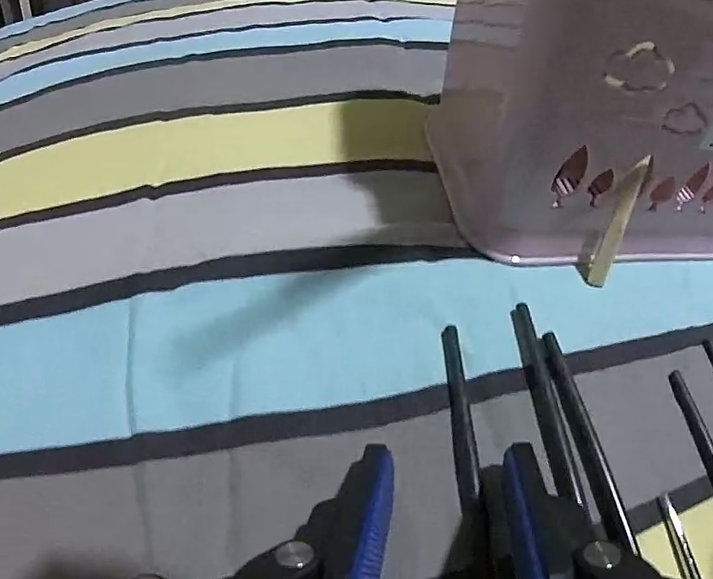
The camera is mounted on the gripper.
point (280,507) distance from lens (cm) ... 11.5
pink chopstick basket position in the image ... (623,114)
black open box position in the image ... Black open box not found
depth at point (263,316) (cm) ... 14.9
